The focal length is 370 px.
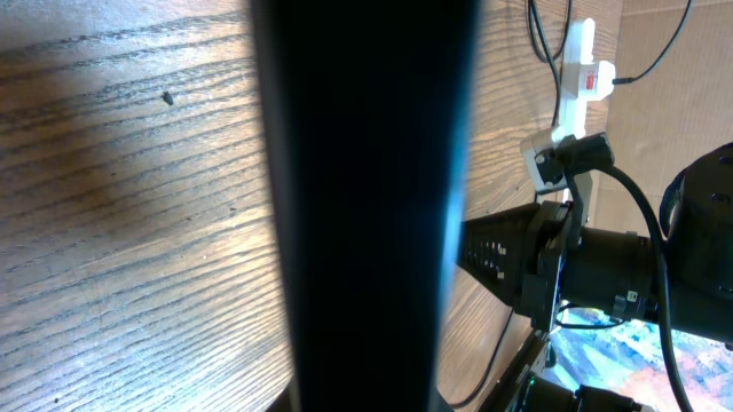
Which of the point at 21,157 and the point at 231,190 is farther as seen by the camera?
the point at 231,190

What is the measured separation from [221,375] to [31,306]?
89mm

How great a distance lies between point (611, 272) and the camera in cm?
23.7

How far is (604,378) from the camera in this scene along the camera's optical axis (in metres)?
1.011

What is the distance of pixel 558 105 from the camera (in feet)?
1.670

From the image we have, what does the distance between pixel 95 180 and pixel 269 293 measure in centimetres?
9.9

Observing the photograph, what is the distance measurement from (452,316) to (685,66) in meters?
0.750

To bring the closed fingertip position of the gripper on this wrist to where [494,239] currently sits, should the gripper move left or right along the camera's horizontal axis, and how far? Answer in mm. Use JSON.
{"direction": "right", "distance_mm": 94}

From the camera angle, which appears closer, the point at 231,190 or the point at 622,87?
the point at 231,190

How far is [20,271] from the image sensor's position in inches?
4.79

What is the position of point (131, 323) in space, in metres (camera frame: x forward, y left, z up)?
(0.150, 0.096, -0.047)

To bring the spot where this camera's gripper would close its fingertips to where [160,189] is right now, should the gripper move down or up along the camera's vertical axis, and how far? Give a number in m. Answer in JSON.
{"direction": "up", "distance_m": 0.041}

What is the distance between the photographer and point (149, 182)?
0.147m

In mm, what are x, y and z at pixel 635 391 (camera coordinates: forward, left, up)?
(965, -702, -485)

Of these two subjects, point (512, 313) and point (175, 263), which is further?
point (512, 313)

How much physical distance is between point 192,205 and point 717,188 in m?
0.251

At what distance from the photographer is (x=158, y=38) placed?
140mm

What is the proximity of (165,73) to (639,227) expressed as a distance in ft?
3.232

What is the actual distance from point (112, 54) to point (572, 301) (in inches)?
11.27

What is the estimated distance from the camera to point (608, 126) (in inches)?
32.57

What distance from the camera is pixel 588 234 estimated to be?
0.257 meters

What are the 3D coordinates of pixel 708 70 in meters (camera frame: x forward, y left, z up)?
(0.709, -0.656, 0.263)

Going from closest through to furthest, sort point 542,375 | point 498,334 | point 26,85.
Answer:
point 26,85, point 498,334, point 542,375

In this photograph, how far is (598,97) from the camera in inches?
19.53

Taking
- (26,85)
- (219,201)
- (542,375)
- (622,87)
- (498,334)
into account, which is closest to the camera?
(26,85)

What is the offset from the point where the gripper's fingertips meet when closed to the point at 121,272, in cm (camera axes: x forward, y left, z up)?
(4.9, 9.5, 0.8)

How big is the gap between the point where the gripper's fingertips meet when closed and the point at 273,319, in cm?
12.5
